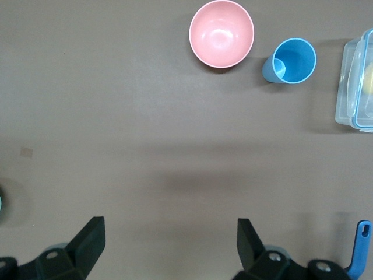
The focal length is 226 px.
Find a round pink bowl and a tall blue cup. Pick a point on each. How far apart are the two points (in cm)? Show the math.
Round pink bowl: pixel (221, 32), depth ≈ 49.8 cm
Tall blue cup: pixel (290, 60), depth ≈ 48.8 cm
Difference in the image plane ≈ 16.2 cm
Depth difference = 49.8 - 48.8 = 1.0 cm
Distance = √(difference in the image plane² + depth difference²) = √(16.2² + 1.0²) = 16.2 cm
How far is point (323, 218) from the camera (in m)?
0.573
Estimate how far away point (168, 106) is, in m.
0.536
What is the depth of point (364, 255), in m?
0.489
